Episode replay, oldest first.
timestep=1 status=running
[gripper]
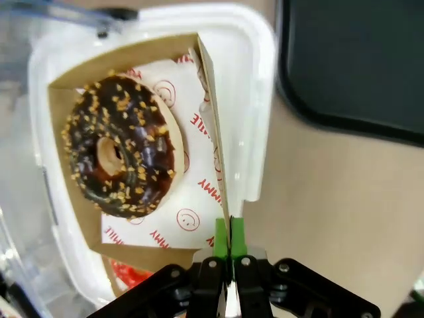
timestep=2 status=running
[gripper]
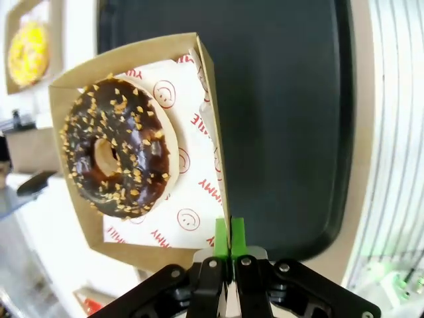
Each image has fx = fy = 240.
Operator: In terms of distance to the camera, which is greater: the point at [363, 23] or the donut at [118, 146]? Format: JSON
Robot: {"answer": "point at [363, 23]"}
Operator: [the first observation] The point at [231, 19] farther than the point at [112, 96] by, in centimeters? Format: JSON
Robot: {"answer_cm": 6.7}
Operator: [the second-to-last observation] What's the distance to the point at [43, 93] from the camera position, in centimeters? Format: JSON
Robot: {"answer_cm": 26.6}
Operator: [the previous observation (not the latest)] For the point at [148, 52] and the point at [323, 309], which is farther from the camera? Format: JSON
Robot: {"answer": "point at [148, 52]"}
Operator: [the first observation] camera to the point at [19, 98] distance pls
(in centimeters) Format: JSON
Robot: {"answer_cm": 24.8}
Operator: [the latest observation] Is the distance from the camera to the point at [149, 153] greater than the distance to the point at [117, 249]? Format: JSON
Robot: {"answer": false}
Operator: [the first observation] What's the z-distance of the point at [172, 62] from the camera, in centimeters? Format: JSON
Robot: {"answer_cm": 13.2}
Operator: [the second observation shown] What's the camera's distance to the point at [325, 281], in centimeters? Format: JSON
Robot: {"answer_cm": 8.5}
